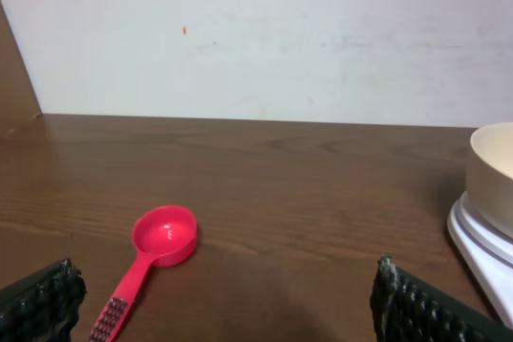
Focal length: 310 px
Is the red scoop at a distance of less than 30 cm from the tips of the gripper fingers?
yes

In this image, how far are the gripper's fingertips from the bowl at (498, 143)?
37.8 cm

What forward distance along the tool axis separates the fingertips from the scale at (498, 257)?
14.0 cm

left shift needed to align gripper with the scale?
no

